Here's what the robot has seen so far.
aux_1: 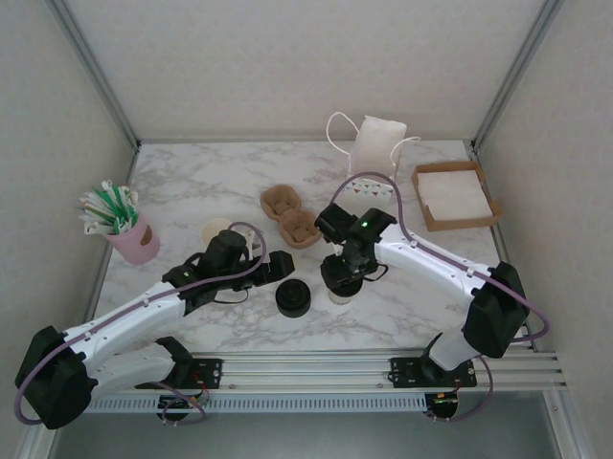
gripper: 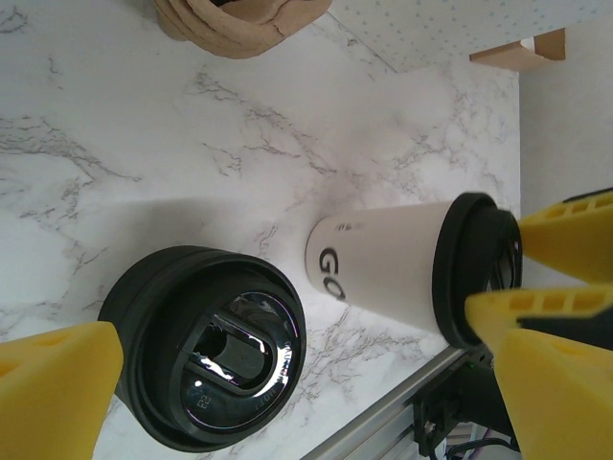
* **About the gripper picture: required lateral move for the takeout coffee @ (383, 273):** right
